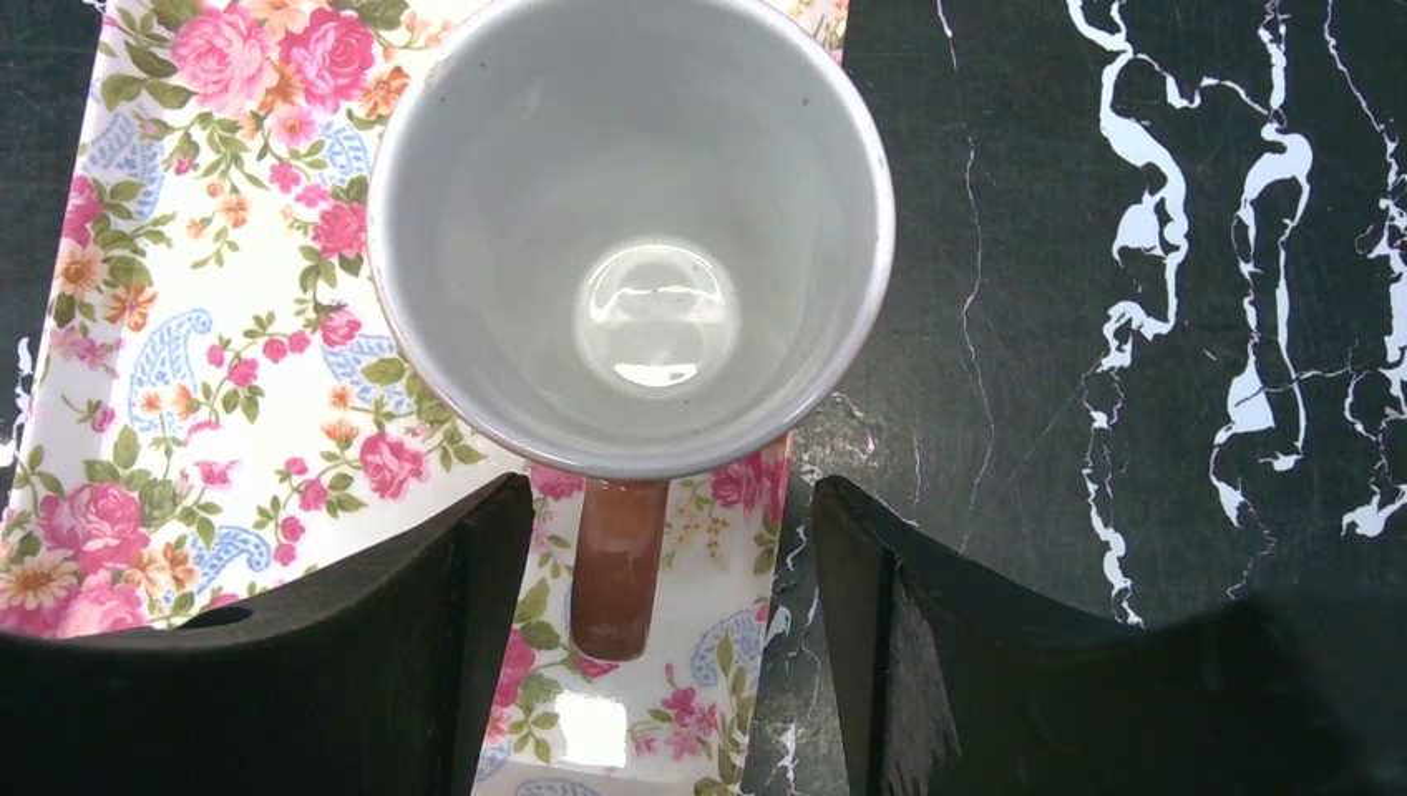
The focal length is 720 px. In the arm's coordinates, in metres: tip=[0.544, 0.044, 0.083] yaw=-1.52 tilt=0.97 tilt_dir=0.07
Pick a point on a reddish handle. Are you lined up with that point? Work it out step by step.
Reddish handle: pixel (623, 509)
Going straight down, the gripper lands at: (666, 490)
Error right in the image ≈ -0.007 m
Error up in the image ≈ -0.003 m
Image right, in the arm's axes = (cos(yaw), sin(yaw)) = (cos(-1.52), sin(-1.52)) = (0.051, -0.999)
Image up, in the arm's axes = (-sin(yaw), cos(yaw)) = (0.999, 0.051)
Move = error right * image right + error up * image up = -0.007 * (0.051, -0.999) + (-0.003) * (0.999, 0.051) = (-0.003, 0.007) m
Goal = tip + move = (0.544, 0.044) + (-0.003, 0.007) = (0.541, 0.051) m
Distance to move = sqrt((-0.003)^2 + 0.007^2) = 0.008 m
Lined up (within 0.02 m)? 0.008 < 0.02, so yes
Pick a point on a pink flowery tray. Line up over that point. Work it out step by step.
Pink flowery tray: pixel (241, 440)
Going straight down, the gripper lands at: (666, 490)
Error right in the image ≈ -0.131 m
Error up in the image ≈ 0.015 m
Image right, in the arm's axes = (cos(yaw), sin(yaw)) = (cos(-1.52), sin(-1.52)) = (0.051, -0.999)
Image up, in the arm's axes = (-sin(yaw), cos(yaw)) = (0.999, 0.051)
Move = error right * image right + error up * image up = -0.131 * (0.051, -0.999) + 0.015 * (0.999, 0.051) = (0.008, 0.132) m
Goal = tip + move = (0.544, 0.044) + (0.008, 0.132) = (0.552, 0.176) m
Distance to move = sqrt(0.008^2 + 0.132^2) = 0.132 m
Already lined up (within 0.02 m)? 0.132 >= 0.02, so no
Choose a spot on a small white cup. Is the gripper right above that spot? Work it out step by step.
Small white cup: pixel (632, 199)
Going straight down, the gripper lands at: (666, 490)
Error right in the image ≈ -0.007 m
Error up in the image ≈ 0.060 m
Image right, in the arm's axes = (cos(yaw), sin(yaw)) = (cos(-1.52), sin(-1.52)) = (0.051, -0.999)
Image up, in the arm's axes = (-sin(yaw), cos(yaw)) = (0.999, 0.051)
Move = error right * image right + error up * image up = -0.007 * (0.051, -0.999) + 0.060 * (0.999, 0.051) = (0.060, 0.010) m
Goal = tip + move = (0.544, 0.044) + (0.060, 0.010) = (0.604, 0.054) m
Distance to move = sqrt(0.060^2 + 0.010^2) = 0.061 m
Lined up (within 0.02 m)? 0.061 >= 0.02, so no
